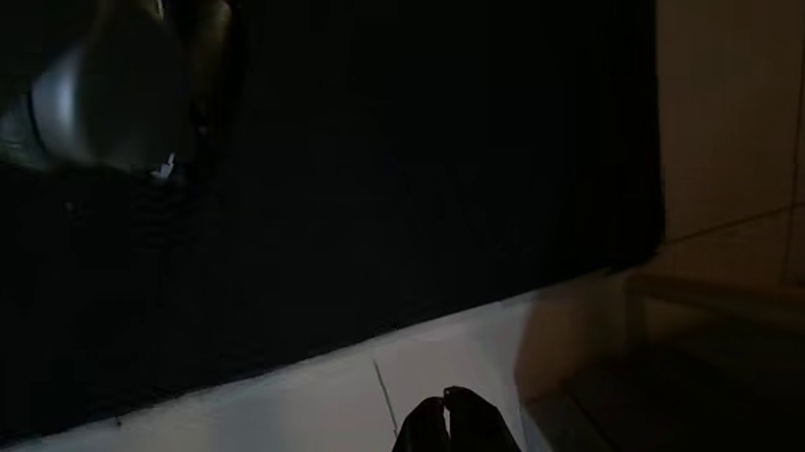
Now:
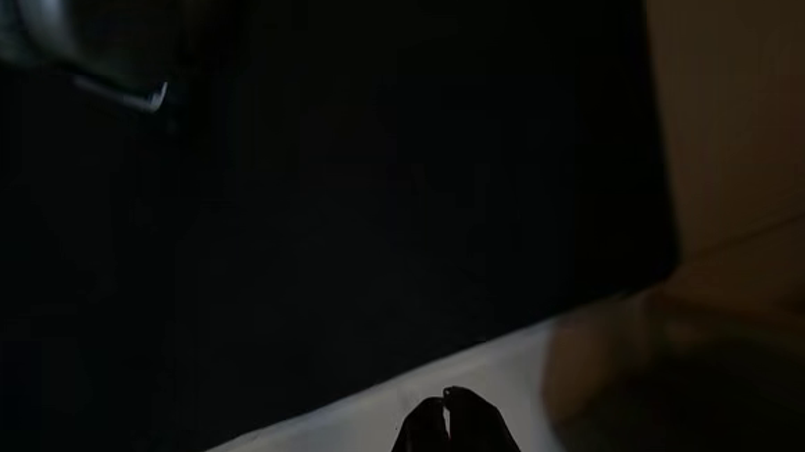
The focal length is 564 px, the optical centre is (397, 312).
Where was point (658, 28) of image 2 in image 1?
[671, 3]
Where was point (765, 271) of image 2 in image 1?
[736, 264]
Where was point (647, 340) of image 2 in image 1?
[622, 323]
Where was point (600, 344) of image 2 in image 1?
[577, 323]
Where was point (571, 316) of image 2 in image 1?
[553, 292]
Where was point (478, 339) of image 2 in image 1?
[460, 306]
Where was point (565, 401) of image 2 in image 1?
[537, 379]
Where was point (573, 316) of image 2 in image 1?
[556, 292]
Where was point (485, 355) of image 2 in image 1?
[464, 324]
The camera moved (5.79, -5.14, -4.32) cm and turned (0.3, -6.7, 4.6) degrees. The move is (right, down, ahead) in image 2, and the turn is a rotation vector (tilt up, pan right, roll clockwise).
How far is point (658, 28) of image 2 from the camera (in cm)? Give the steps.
In image 1: (671, 3)
Lens distortion: small
Without the rotation = (671, 3) rotated by (-0.3, 6.7, -4.6) degrees = (729, -38)
Disparity in x = 729 - 658 = 71 px
Pixels from centre = 729 - 397 = 332 px
Depth = (focal length * move right - pixels from centre * move ahead) / disparity = (564 * 5.79 - 332 * (-4.32)) / 71 = (3265.56 - (-1434.24)) / 71 = 4699.8 / 71 = 66.2 cm
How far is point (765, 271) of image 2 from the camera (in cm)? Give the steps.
In image 1: (736, 264)
Lens distortion: small
Without the rotation = (736, 264) rotated by (-0.3, 6.7, -4.6) degrees = (827, 231)
Disparity in x = 827 - 765 = 62 px
Pixels from centre = 827 - 397 = 430 px
Depth = (focal length * move right - pixels from centre * move ahead) / disparity = (564 * 5.79 - 430 * (-4.32)) / 62 = (3265.56 - (-1857.6)) / 62 = 5123.16 / 62 = 82.6 cm
